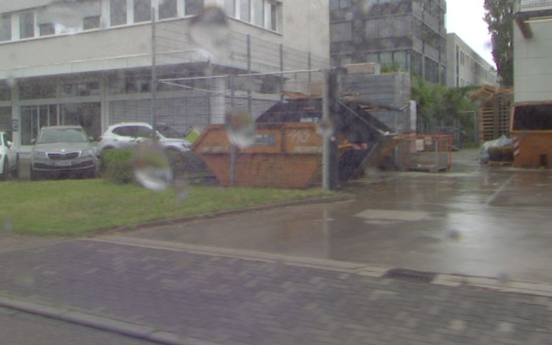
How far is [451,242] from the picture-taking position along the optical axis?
25.9 feet

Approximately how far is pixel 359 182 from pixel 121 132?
9.47m

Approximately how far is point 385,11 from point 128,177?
50742 mm

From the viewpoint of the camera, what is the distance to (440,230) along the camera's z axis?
27.9 ft

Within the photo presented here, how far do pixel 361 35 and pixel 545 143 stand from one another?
144ft

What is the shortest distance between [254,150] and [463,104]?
41395mm

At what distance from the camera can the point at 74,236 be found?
8.11 m

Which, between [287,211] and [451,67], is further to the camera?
[451,67]

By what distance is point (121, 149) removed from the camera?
2032 cm

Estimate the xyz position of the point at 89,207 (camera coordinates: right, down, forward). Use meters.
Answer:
(-3.36, 0.61, 10.16)

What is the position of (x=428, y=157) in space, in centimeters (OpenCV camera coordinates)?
(474, -47, 1915)

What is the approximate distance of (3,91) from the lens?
96.9 feet

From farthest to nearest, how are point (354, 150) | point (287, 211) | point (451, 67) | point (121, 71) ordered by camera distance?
point (451, 67)
point (121, 71)
point (354, 150)
point (287, 211)

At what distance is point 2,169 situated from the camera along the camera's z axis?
15.8 m

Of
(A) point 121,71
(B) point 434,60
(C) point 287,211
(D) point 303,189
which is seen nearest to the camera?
(C) point 287,211

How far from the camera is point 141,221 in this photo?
8849 mm

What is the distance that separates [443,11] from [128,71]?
197 ft

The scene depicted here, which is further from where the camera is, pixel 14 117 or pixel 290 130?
pixel 14 117

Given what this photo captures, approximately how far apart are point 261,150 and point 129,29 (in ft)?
45.2

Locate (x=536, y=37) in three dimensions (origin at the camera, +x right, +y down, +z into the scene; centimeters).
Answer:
(970, -494, 2311)

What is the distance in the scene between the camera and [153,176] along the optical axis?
1357 cm

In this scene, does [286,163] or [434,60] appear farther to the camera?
[434,60]

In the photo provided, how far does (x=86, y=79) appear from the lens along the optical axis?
25464mm
